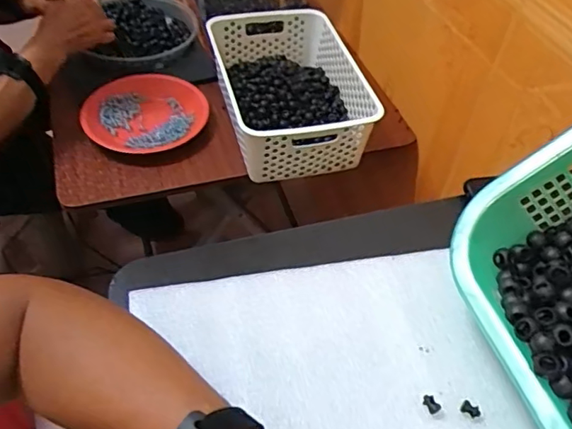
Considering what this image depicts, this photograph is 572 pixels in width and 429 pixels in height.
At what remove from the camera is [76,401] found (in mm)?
314

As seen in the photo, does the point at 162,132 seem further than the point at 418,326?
Yes

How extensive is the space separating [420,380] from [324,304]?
0.089 metres

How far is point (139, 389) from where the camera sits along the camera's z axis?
1.032ft

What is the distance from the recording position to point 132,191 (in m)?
0.804

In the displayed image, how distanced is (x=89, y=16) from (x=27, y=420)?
785 mm

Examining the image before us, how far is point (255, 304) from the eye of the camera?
413 mm

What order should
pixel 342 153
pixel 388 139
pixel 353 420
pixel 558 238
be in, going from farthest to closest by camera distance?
pixel 388 139 → pixel 342 153 → pixel 558 238 → pixel 353 420

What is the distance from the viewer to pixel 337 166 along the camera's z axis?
32.11 inches

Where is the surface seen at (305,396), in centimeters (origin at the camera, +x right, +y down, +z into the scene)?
(1.3, 12.5, 36.8)

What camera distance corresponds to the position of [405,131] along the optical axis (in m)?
0.914

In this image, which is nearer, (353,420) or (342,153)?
(353,420)

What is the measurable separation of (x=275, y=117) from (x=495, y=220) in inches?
19.32

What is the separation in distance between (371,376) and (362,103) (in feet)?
1.708

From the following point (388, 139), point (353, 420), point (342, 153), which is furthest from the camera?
point (388, 139)

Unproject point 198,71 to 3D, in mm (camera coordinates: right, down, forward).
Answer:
(-158, -259, 970)

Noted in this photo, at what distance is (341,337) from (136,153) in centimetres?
53.4

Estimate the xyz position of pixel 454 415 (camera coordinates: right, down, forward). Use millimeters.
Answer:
(115, 137, 364)

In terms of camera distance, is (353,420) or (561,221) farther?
(561,221)

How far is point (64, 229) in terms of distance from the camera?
1.069m

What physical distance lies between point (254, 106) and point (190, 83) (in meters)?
0.169

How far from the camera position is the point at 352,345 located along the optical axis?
39.5cm

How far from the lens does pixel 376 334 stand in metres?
0.401
